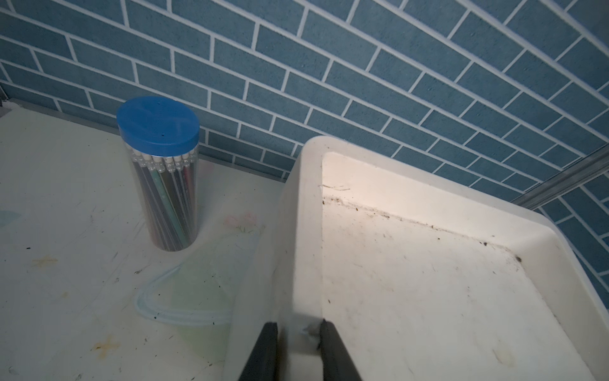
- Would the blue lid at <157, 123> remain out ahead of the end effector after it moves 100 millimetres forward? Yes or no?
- yes
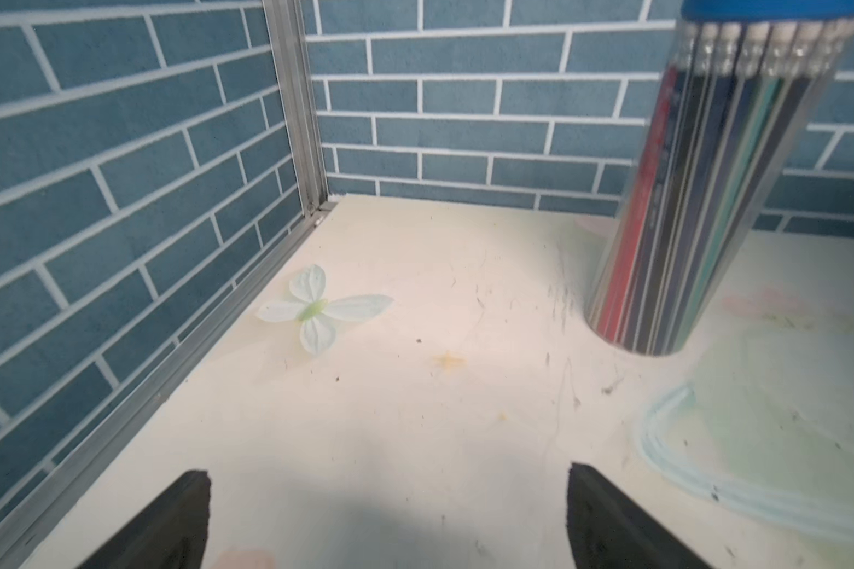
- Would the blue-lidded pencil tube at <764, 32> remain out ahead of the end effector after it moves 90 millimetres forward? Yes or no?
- yes
